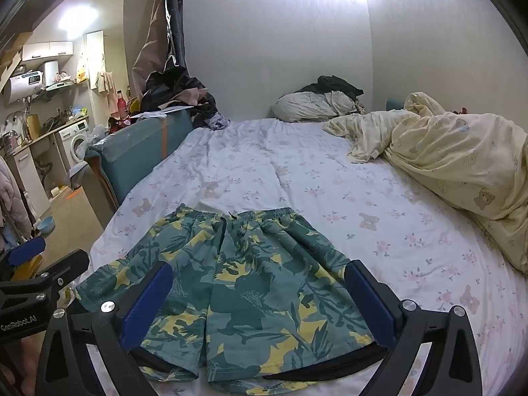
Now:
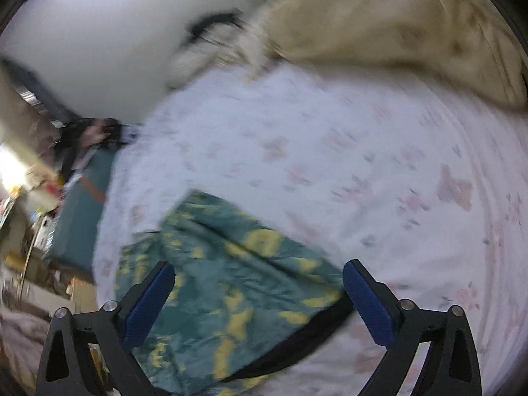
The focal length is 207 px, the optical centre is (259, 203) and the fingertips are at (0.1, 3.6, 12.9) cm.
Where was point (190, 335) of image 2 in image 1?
[246, 321]
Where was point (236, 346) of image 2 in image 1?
[299, 347]
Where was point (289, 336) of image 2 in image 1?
[350, 352]
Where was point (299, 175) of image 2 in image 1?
[383, 248]
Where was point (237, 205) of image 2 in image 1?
[330, 242]
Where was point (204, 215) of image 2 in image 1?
[303, 233]
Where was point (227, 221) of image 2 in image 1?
[325, 248]
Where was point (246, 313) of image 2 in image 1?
[316, 323]
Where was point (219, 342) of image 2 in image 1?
[282, 338]
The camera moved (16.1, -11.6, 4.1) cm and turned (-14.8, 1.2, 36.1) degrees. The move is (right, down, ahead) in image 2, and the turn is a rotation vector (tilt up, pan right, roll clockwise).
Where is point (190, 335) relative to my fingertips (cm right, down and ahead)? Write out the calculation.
Match in image 1: (246, 321)
Lens distortion: too large to triangulate
Depth ≈ 25.5 cm
Right of the camera ≈ -10.4 cm
Down from the camera ≈ 19.9 cm
Offset = (right, down, depth) - fingertips = (-10.4, 19.9, 25.5) - (0.1, 3.6, 12.9) = (-10.5, 16.3, 12.6) cm
Between the fingers? no
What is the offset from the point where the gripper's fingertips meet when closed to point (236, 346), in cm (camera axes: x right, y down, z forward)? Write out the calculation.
Match in image 1: (299, 347)
Lens distortion: too large to triangulate
Depth ≈ 22.3 cm
Right of the camera ≈ -3.0 cm
Down from the camera ≈ 18.7 cm
Offset = (right, down, depth) - fingertips = (-3.0, 18.7, 22.3) - (0.1, 3.6, 12.9) = (-3.1, 15.1, 9.4) cm
Between the fingers? no
